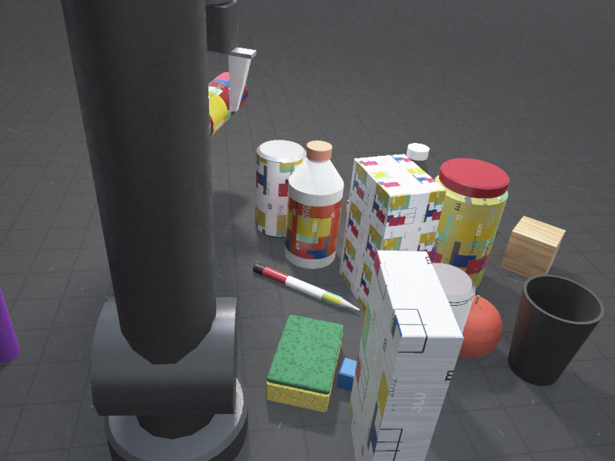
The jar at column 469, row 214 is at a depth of 0.577m.
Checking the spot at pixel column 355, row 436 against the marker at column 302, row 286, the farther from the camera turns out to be the marker at column 302, row 286.
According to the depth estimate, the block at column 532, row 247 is 0.663m from the camera.
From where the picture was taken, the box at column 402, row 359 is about 0.319m away.
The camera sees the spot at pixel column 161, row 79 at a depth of 0.253m.
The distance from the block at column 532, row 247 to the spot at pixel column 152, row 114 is 0.551m.
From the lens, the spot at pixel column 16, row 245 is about 0.663m away.
